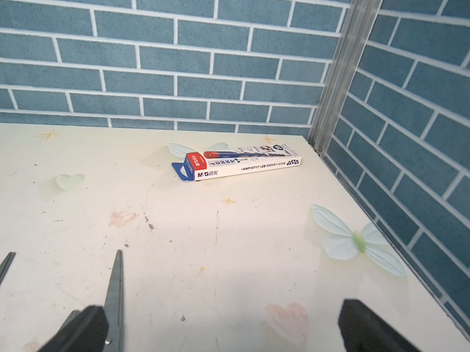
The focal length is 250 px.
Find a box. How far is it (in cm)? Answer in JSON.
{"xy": [209, 165], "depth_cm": 35.3}
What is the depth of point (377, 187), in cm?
39.8
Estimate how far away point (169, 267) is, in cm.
23.5
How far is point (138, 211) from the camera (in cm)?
29.1
